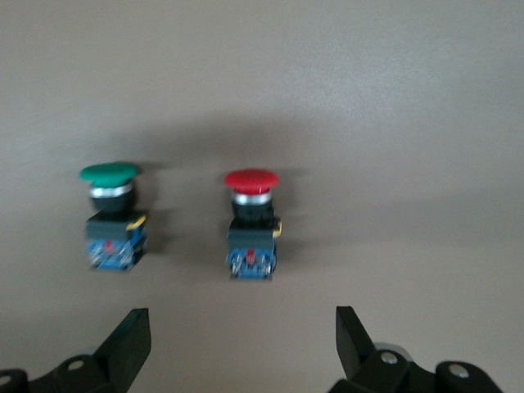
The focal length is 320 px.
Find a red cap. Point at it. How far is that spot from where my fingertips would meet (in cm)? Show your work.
Where the fingertips would meet: at (243, 313), depth ≈ 16.4 cm
Red cap: at (250, 182), depth ≈ 22.5 cm
Forward = object depth − fingertip depth = 22.5 − 16.4 = 6.1 cm
Right of the fingertips ≈ 0.1 cm
Down from the fingertips ≈ -7.1 cm
Distance = √(forward² + right² + down²) = √(6.1² + 0.1² + (-7.1)²) = 9.4 cm
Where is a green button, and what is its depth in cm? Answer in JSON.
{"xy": [111, 175], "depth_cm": 22.8}
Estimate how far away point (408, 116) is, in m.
0.230
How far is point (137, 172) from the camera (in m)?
0.251
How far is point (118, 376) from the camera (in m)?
0.117
